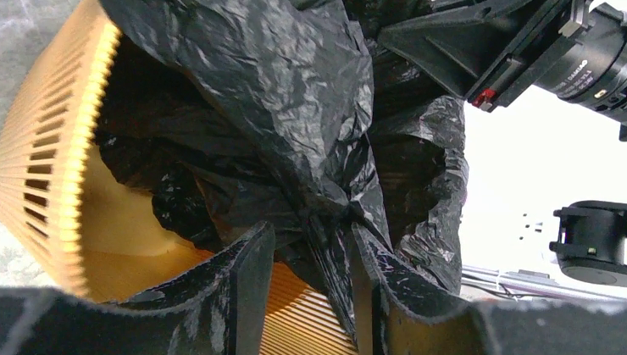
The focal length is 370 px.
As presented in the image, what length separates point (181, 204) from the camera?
1.054 ft

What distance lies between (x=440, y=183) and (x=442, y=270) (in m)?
0.06

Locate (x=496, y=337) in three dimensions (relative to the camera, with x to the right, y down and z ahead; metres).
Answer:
(0.016, 0.014, 0.031)

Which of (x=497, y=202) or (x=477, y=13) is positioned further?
(x=497, y=202)

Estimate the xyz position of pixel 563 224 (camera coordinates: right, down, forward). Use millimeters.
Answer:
(320, 60, 453)

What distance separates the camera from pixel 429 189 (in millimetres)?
264

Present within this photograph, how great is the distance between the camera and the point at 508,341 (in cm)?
3.1

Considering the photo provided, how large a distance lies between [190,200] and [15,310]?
29.7 cm

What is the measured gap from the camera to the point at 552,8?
0.19 metres

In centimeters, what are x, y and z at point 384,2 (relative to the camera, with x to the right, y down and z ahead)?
(4.8, -11.9, 24.7)

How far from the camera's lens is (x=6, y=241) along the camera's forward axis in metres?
0.32

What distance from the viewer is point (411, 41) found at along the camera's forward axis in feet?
0.84

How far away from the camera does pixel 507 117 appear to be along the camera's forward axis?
72.5 centimetres

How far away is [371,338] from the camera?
82 mm

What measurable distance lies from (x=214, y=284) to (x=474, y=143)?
801mm

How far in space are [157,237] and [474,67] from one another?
0.37 m

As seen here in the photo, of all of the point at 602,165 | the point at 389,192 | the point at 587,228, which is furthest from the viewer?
the point at 602,165

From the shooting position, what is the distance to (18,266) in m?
0.32

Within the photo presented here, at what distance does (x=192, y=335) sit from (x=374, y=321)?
0.04 m

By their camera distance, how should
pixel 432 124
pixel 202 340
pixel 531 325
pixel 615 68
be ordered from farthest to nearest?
pixel 432 124
pixel 615 68
pixel 202 340
pixel 531 325

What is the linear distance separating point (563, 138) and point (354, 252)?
726 millimetres

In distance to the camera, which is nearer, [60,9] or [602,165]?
[60,9]

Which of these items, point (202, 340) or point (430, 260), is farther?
point (430, 260)
